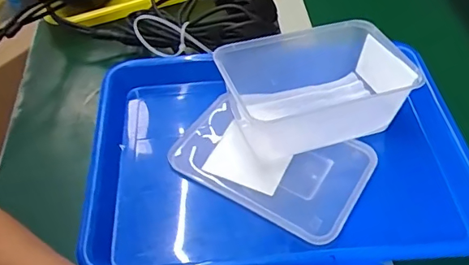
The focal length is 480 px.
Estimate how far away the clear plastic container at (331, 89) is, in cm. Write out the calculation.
Edges: (240, 126), (423, 76)
Real span ≈ 18.2 cm
Apparent span = √((423 - 240)² + (126 - 76)²) = 190 px
Depth = focal length × real span / apparent span = 480 × 18.2 / 190 = 46.0 cm
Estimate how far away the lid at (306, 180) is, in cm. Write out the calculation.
Edges: (195, 121), (354, 207)
Real span ≈ 16.6 cm
Apparent span = √((354 - 195)² + (207 - 121)²) = 181 px
Depth = focal length × real span / apparent span = 480 × 16.6 / 181 = 44.0 cm
